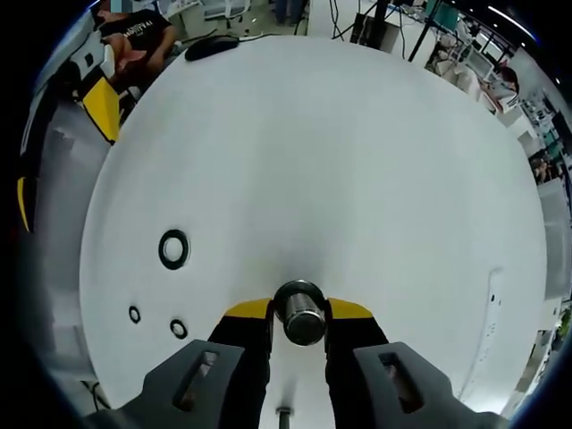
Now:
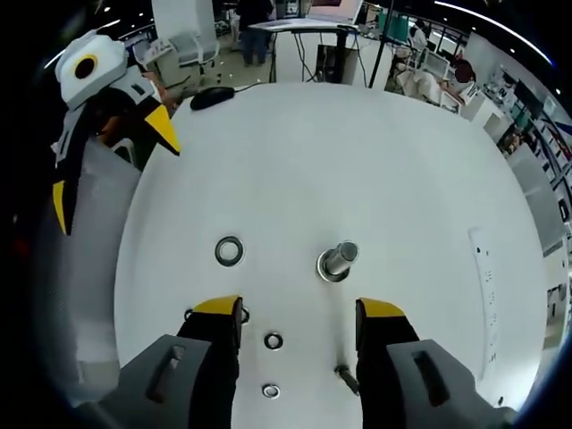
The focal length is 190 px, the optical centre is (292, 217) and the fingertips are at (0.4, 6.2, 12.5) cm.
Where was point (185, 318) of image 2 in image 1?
[130, 315]
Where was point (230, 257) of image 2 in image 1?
[174, 257]
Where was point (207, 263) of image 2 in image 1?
[151, 263]
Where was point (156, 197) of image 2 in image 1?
[124, 165]
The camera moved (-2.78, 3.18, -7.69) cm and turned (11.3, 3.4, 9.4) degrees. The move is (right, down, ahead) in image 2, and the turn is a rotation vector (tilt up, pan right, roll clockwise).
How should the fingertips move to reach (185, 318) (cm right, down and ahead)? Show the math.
Match in image 1: (130, 315)
Lens distortion: too large to triangulate
Depth by eye ≈ 16.4 cm
Right of the camera ≈ -11.9 cm
Down from the camera ≈ 11.2 cm
From the fingertips = (right, down, depth) - fingertips = (-11.9, 11.2, 16.4) - (0.4, 6.2, 12.5) = (-12.3, 5.0, 3.9) cm
Is that point where the fingertips would close? no
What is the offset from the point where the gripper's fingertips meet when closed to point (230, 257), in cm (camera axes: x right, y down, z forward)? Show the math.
Match in image 1: (174, 257)
Lens distortion: too large to triangulate
Depth by eye ≈ 19.9 cm
Right of the camera ≈ -6.9 cm
Down from the camera ≈ 4.3 cm
From the fingertips = (right, down, depth) - fingertips = (-6.9, 4.3, 19.9) - (0.4, 6.2, 12.5) = (-7.3, -1.9, 7.4) cm
Is that point where the fingertips would close? no
